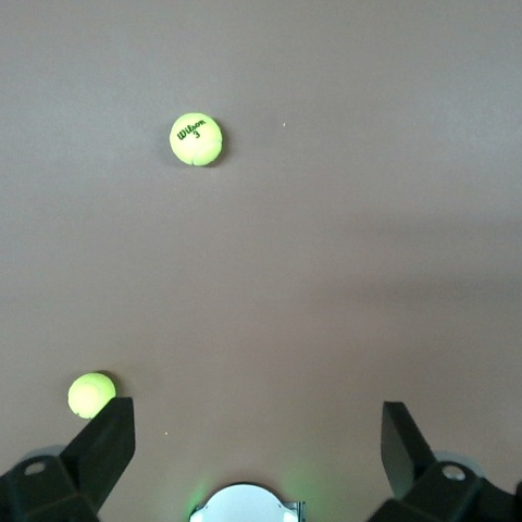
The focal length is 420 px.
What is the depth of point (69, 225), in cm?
62.1
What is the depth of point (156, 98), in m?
0.585
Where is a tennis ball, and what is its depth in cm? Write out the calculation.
Location: (196, 133)
Edges: (170, 139), (222, 139)
Size in pixels = 222 − 170 = 52 px
Actual size ≈ 6.8 cm
Distance from the camera = focal length × actual size / size in pixels = 420 × 6.8 / 52 = 54.9 cm
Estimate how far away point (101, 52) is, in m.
0.569
